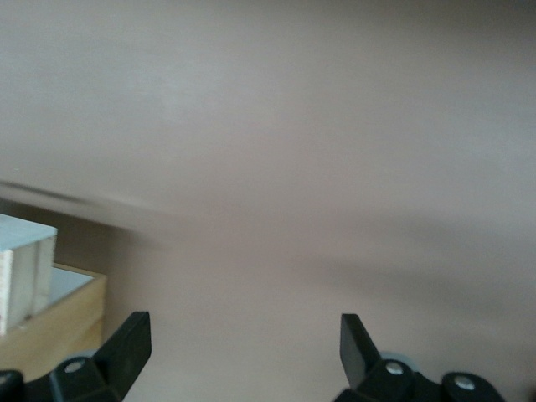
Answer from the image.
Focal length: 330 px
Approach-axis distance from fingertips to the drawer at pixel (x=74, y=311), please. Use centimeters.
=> 29.7 cm or so.
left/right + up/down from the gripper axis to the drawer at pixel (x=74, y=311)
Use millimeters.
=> It's 275 mm left and 137 mm down in the gripper's frame.
